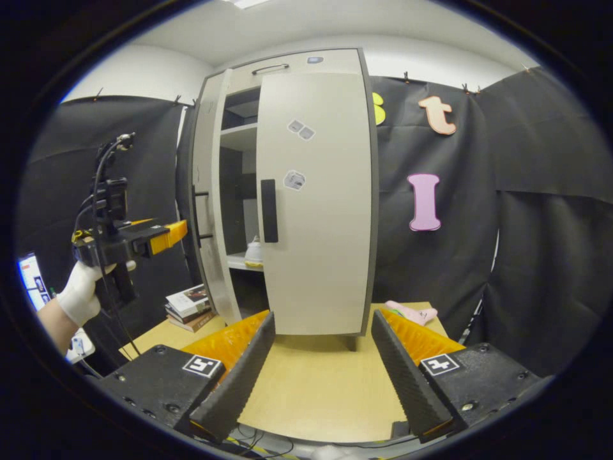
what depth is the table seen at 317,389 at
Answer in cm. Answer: Around 38.8 cm.
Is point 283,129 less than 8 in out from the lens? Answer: no
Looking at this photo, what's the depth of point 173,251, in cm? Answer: Estimated at 112.5 cm.
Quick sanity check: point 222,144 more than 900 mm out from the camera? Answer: no
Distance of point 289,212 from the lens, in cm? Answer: About 43.2 cm from the camera.
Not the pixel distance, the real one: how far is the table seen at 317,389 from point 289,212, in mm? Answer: Approximately 533 mm.
